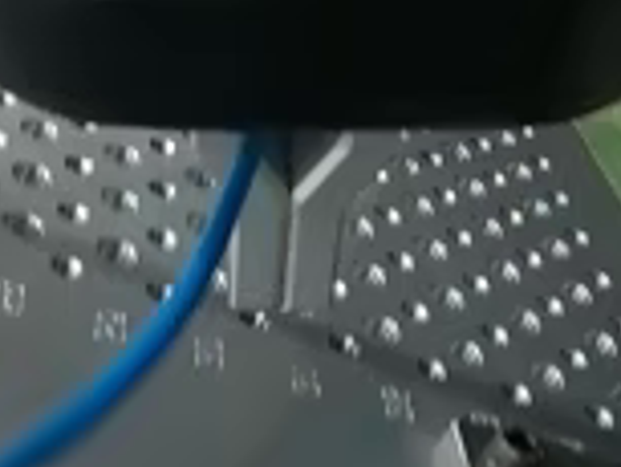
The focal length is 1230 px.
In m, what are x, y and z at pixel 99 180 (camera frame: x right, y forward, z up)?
(-0.047, 0.269, 0.012)

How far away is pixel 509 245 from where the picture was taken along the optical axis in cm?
32.5

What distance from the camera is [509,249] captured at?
32.3 centimetres

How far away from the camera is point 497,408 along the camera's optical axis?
0.855ft

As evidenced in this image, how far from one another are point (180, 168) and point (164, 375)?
0.08 meters

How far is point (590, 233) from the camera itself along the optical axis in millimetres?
350

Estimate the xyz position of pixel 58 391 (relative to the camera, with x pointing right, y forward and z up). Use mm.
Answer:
(-43, 209, -27)

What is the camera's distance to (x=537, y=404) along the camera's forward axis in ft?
0.88

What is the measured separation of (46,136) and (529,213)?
0.14 m

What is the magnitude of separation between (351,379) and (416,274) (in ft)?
0.17

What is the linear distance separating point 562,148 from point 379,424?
18.0 cm

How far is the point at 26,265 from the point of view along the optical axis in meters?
0.23

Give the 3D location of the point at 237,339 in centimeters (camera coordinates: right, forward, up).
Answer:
(-1.4, 24.2, -2.1)

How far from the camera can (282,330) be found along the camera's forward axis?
0.822ft

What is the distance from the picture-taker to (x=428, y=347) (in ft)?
0.88

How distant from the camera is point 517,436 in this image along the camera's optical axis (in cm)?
24.0

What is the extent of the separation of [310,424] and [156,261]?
4.9cm

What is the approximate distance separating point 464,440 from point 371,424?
0.058 feet
